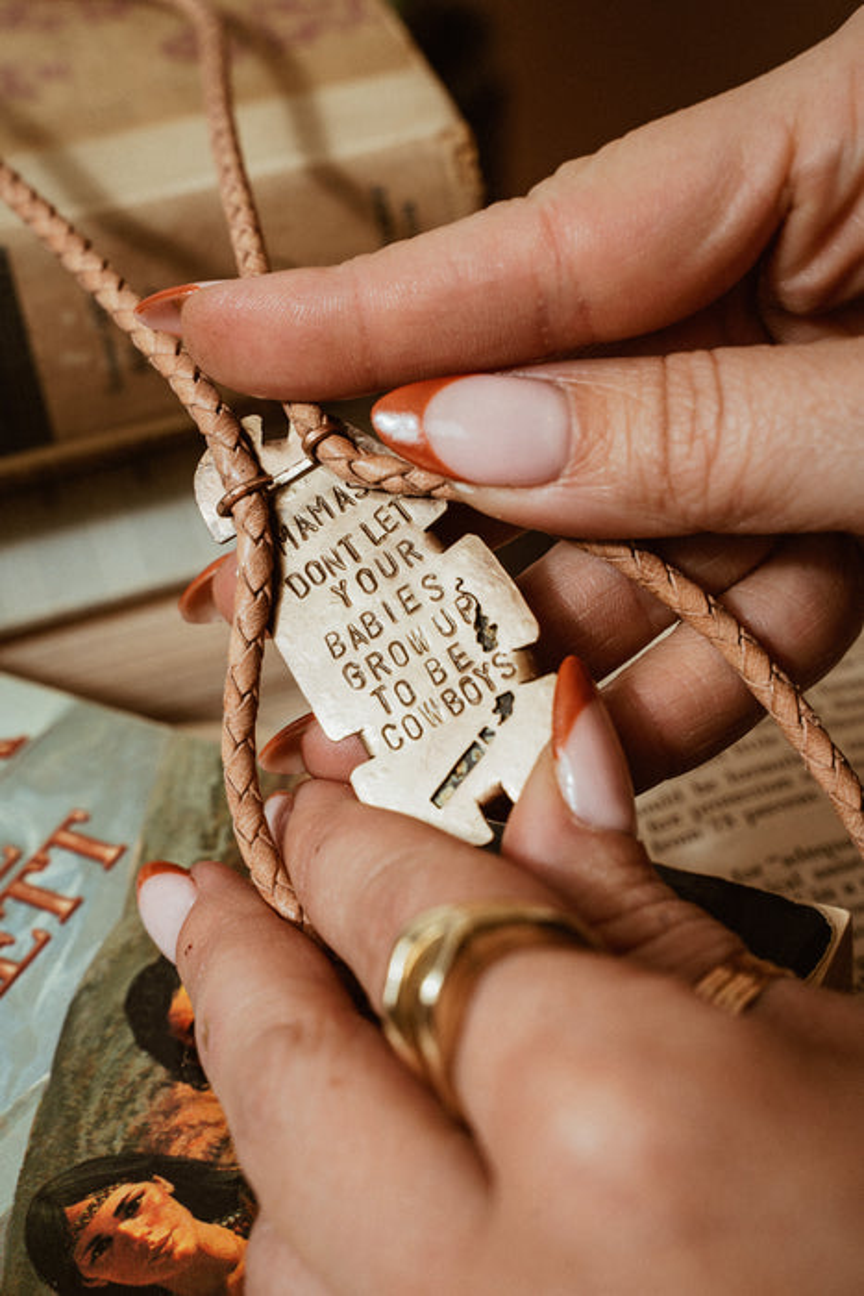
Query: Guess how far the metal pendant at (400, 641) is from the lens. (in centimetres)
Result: 15.6
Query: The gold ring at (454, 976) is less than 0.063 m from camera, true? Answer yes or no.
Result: No.
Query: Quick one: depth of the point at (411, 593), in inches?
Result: 6.2
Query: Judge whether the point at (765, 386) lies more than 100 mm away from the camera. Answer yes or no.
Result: Yes.
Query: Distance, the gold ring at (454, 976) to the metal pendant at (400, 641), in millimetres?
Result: 54
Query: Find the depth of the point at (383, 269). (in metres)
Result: 0.156
